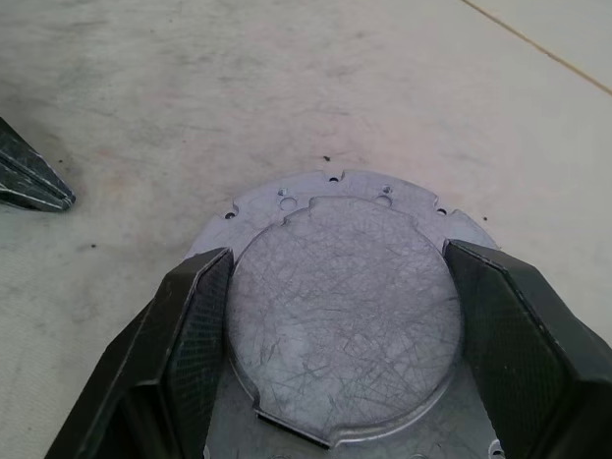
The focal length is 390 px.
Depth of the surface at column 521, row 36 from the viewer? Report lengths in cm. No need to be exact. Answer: About 20 cm
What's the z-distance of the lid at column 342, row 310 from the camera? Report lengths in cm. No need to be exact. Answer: About 9 cm
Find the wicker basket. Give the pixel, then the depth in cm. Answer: No wicker basket in view
